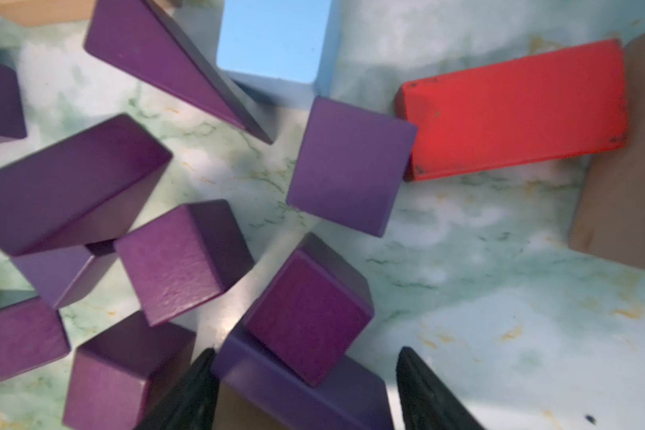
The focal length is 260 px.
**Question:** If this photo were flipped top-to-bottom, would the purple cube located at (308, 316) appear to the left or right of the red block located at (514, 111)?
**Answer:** left

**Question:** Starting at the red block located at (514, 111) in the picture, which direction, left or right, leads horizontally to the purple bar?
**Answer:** left

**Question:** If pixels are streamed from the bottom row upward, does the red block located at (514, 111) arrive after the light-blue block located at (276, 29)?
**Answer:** no

